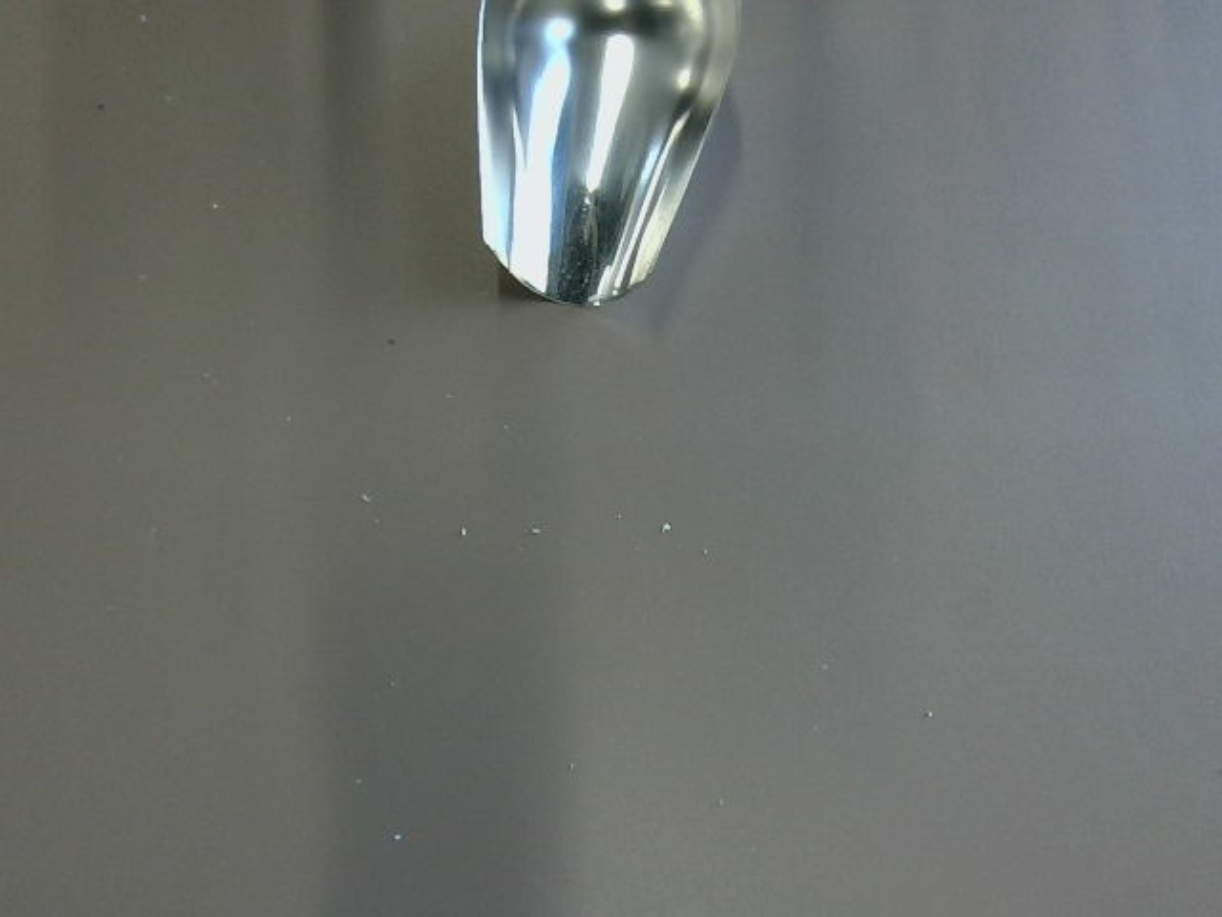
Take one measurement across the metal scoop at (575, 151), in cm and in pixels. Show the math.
Actual size ~ 8.2 cm
Endpoints: (480, 151), (697, 151)
Size in the image = 697 - 480 = 217 px
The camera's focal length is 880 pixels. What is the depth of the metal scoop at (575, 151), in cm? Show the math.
Distance from the camera = focal length * actual size / size in the image = 880 * 8.2 / 217 = 33.3 cm
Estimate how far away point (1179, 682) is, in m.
0.325
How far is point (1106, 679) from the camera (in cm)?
32.7
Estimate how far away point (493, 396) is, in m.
0.354
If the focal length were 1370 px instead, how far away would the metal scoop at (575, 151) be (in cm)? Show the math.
Distance from the camera = focal length * actual size / size in the image = 1370 * 8.2 / 217 = 51.8 cm
